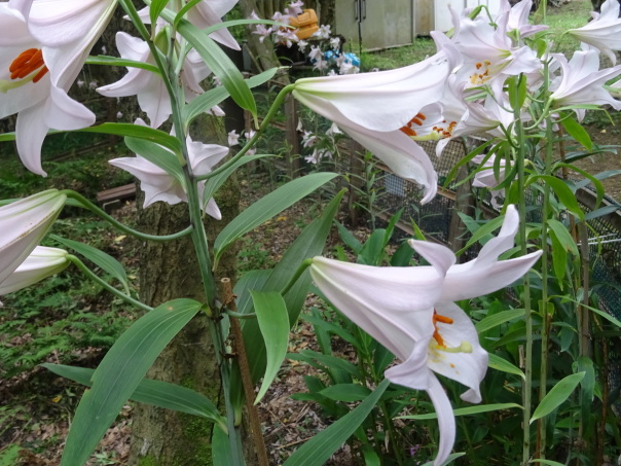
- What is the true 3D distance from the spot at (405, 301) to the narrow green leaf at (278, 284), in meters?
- I get 0.090 m.
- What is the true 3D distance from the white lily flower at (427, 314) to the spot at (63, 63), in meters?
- I get 0.291 m.
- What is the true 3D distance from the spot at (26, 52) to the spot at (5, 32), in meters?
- I get 0.019 m.
